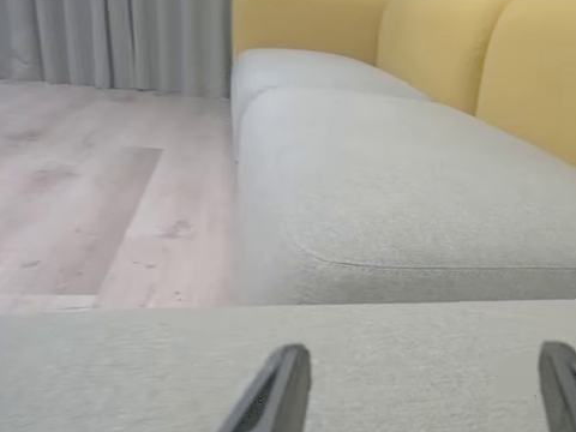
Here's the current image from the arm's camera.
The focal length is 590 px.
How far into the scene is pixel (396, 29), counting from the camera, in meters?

2.412 m.

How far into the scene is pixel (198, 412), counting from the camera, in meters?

0.247 m.

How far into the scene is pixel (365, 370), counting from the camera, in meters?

0.282 m.

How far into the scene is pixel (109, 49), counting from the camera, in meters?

3.538 m.

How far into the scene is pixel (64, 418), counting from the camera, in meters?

0.245 m.

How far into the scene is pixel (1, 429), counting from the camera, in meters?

0.240 m.

